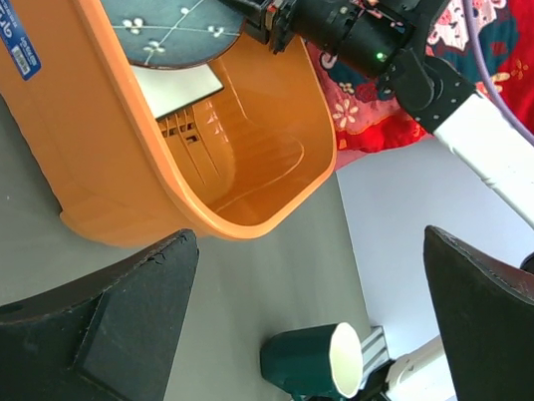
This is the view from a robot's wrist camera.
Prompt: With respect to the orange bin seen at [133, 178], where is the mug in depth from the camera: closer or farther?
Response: Farther

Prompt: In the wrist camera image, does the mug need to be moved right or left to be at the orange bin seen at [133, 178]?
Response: Left

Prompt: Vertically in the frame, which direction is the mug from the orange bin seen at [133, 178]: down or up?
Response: Down

